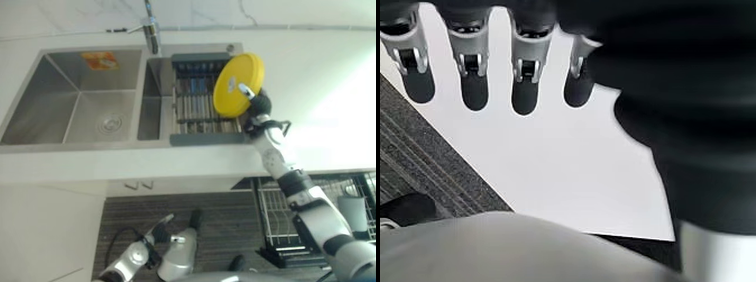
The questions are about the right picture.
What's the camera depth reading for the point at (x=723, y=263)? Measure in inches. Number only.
3.1
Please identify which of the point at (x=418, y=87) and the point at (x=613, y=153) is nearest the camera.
point at (x=418, y=87)
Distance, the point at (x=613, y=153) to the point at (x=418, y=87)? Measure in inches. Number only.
11.9
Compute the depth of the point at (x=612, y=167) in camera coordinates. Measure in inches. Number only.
18.5
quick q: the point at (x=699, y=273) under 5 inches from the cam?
Yes
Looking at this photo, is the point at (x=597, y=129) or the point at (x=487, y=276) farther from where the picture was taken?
point at (x=597, y=129)
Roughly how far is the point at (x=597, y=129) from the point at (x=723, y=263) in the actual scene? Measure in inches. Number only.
14.1
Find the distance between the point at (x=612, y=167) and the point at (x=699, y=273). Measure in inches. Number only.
15.4
